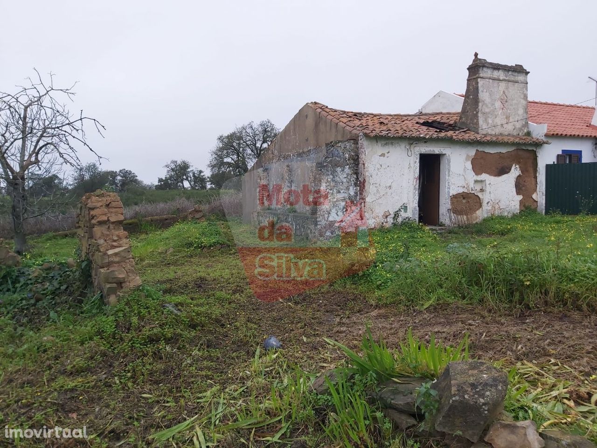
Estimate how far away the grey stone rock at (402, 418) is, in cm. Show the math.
Edges: (383, 411), (417, 422)
Actual size: about 23.2 cm
Size in the image = sqrt((417 - 383)^2 + (422 - 411)^2) = 36 px
Focal length: about 400 px
Distance from the camera = focal length * actual size / size in the image = 400 * 23.2 / 36 = 257.8 cm
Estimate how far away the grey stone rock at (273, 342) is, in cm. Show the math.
Edges: (263, 343), (281, 343)
Actual size: about 18.3 cm
Size in the image = 281 - 263 = 18 px
Distance from the camera = focal length * actual size / size in the image = 400 * 18.3 / 18 = 406.7 cm
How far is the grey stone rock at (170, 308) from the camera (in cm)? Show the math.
Edges: (164, 303), (180, 313)
Actual size: about 22.3 cm
Size in the image = sqrt((180 - 164)^2 + (313 - 303)^2) = 19 px
Distance from the camera = focal length * actual size / size in the image = 400 * 22.3 / 19 = 469.5 cm
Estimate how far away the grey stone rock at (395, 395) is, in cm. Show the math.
Edges: (374, 396), (416, 396)
Actual size: about 27.4 cm
Size in the image = 416 - 374 = 42 px
Distance from the camera = focal length * actual size / size in the image = 400 * 27.4 / 42 = 261.0 cm
